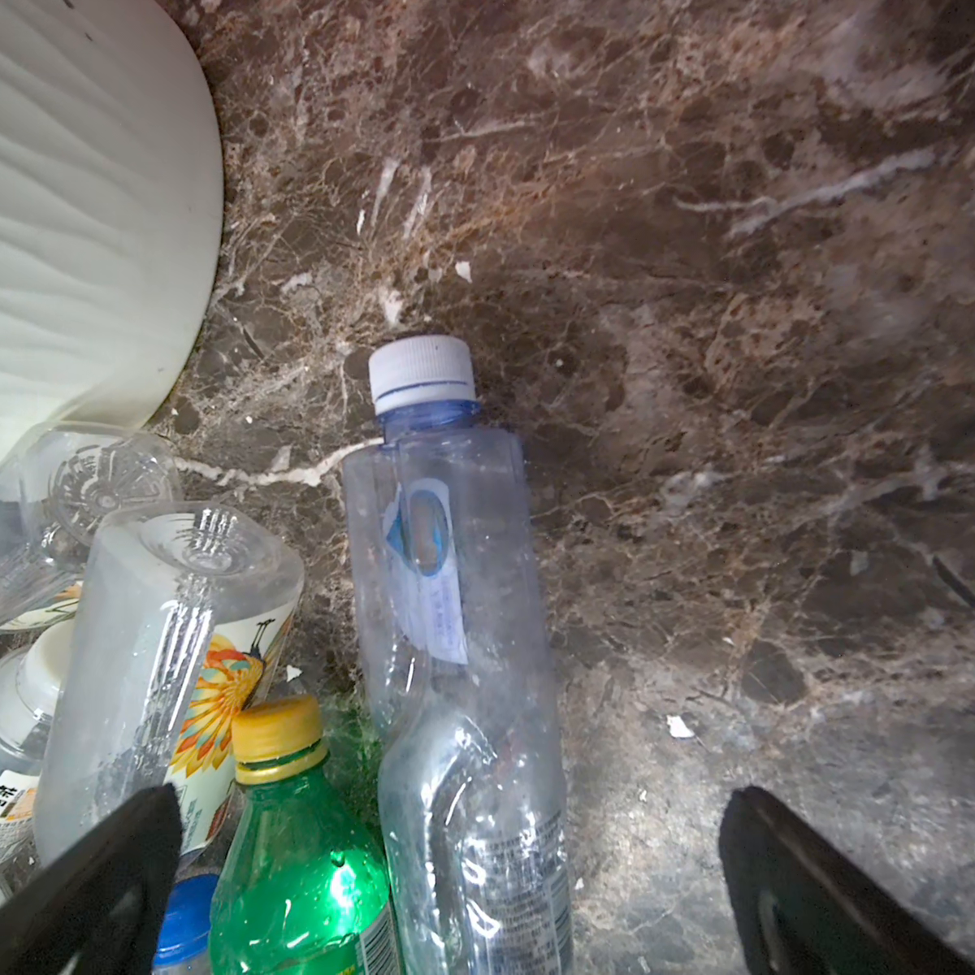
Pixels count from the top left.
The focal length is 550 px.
the green bottle left/right of gripper ... left
fingertips to the white cap at x=418, y=370 ... left: 1 cm, up: 5 cm, forward: 9 cm
the yellow cap at x=277, y=729 separation from fingertips ... 11 cm
fingertip plane to the green bottle ... 4 cm
Cam-frame TCP up/down to face the green bottle ... down
